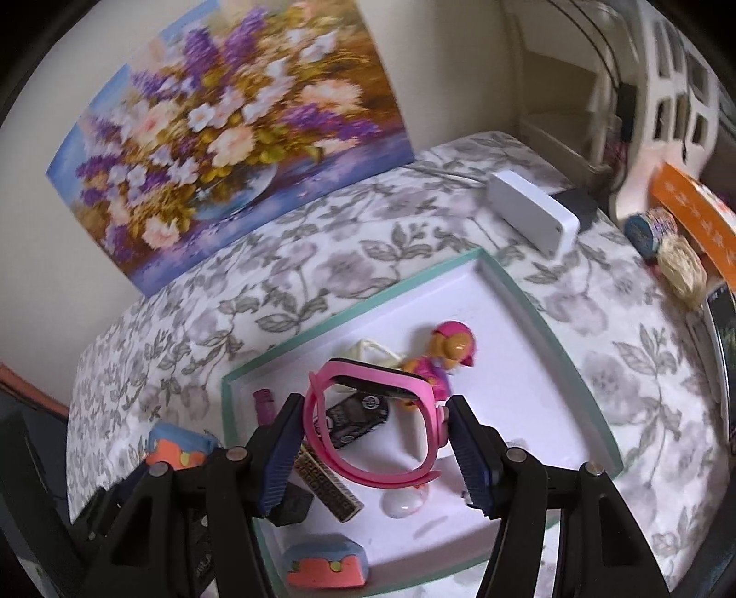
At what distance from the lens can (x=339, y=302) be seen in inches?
11.64

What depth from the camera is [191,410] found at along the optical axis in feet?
0.948

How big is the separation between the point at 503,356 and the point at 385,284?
0.137 m

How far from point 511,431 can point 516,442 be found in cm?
1.0

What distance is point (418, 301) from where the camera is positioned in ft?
0.871

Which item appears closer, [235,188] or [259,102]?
[259,102]

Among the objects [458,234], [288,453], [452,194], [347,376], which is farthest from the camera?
[452,194]

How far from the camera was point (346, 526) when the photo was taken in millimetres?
187

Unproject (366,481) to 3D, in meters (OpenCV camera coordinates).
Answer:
(-0.003, 0.065, 0.104)

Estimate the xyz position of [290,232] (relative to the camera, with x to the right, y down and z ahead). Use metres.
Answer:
(-0.118, -0.133, 0.382)

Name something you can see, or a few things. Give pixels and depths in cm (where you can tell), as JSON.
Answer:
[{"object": "white box", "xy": [534, 216], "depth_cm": 23.7}, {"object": "pink watch band", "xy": [375, 428]}, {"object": "tray", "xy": [529, 368], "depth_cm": 20.6}]

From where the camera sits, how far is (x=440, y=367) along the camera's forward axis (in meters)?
0.188

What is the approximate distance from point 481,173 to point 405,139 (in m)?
0.122

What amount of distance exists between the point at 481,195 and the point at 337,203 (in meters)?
0.201

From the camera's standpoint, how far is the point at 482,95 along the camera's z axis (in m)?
0.357

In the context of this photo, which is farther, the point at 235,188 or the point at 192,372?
the point at 235,188

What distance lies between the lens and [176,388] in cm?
31.3

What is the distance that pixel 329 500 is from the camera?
0.188 metres
